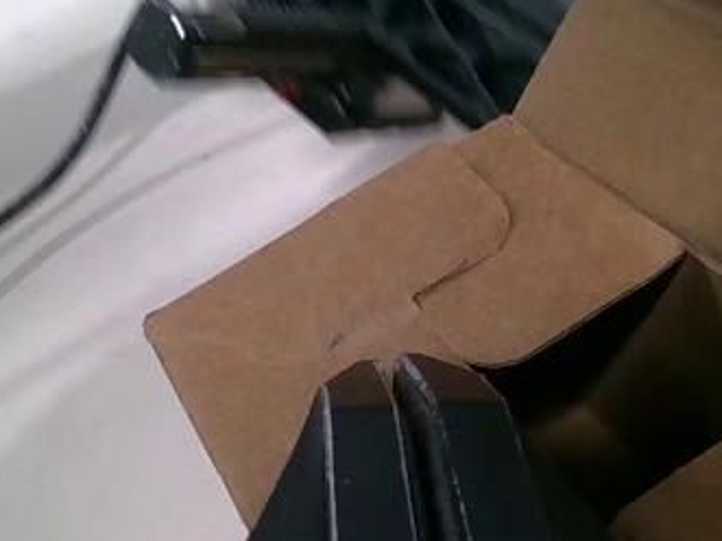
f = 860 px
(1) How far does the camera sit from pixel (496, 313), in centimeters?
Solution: Somewhere near 11.4 centimeters.
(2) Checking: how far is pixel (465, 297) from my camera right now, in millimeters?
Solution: It's about 117 millimeters away.
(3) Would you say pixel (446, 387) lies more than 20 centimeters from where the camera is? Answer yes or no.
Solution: No
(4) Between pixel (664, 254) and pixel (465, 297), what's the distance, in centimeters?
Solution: It comes to 2.6 centimeters.
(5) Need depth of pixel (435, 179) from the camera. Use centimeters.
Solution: That's 13.4 centimeters.
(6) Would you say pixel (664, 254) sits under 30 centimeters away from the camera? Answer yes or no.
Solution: Yes
